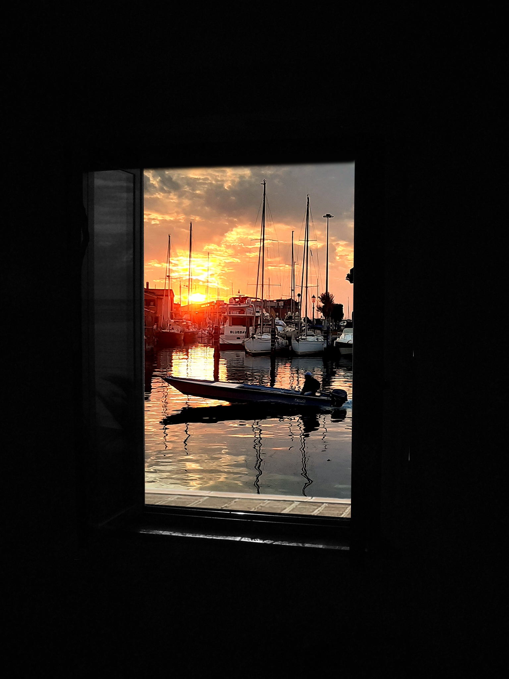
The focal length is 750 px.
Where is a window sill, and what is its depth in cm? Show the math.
Pixel: (231, 527)
Opposite edges: (105, 524), (347, 533)
Size in pixels = √((347 - 105)² + (533 - 524)²) = 242 px
Actual size ≈ 79.5 cm
Depth = focal length × actual size / size in pixels = 750 × 79.5 / 242 = 246.4 cm
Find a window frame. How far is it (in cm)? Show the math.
Pixel: (364, 364)
Opposite edges: (255, 541), (282, 137)
Size in pixels = √((282 - 255)² + (541 - 137)²) = 405 px
Actual size ≈ 132.1 cm
Depth = focal length × actual size / size in pixels = 750 × 132.1 / 405 = 244.6 cm
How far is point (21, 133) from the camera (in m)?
2.453
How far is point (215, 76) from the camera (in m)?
2.426
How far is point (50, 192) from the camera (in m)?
2.453
